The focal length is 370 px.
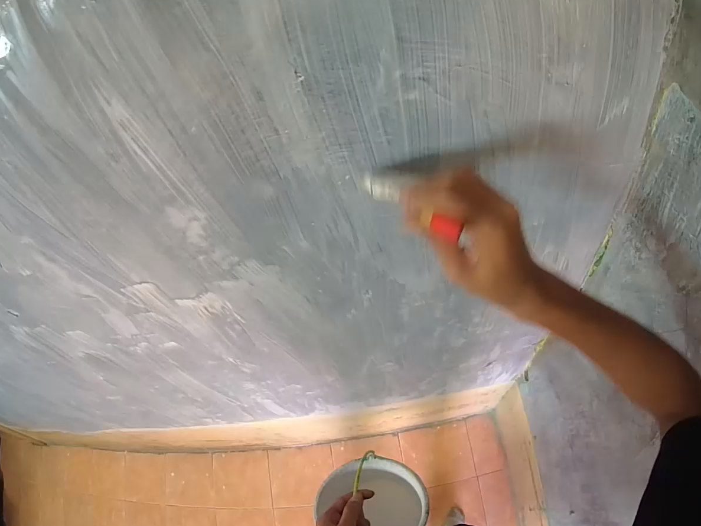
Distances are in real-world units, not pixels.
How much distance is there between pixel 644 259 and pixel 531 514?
3.611 feet

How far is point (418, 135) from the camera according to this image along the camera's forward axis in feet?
1.16

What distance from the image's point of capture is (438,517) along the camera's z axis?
1.20 metres

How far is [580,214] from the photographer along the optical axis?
0.47 m

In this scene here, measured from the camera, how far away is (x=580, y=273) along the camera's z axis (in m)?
0.59

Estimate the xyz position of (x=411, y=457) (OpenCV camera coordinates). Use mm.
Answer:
(268, 831, 1393)

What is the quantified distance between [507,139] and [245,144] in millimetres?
279

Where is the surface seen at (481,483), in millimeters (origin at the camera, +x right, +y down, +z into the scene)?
(561, 921, 1256)

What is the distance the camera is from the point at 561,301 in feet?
0.90

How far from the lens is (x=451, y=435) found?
1.40m

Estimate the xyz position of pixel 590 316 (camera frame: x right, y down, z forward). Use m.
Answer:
(0.213, 0.044, 0.270)

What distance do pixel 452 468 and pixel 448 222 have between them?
4.726 feet

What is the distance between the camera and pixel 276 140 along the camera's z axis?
338mm

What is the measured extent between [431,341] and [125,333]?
2.046 ft

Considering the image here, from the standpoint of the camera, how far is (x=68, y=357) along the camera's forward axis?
0.62 metres

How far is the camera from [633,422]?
1.515 feet

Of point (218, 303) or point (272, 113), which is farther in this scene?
point (218, 303)

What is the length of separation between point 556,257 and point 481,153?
290mm

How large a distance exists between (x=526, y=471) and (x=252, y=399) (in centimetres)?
99.7
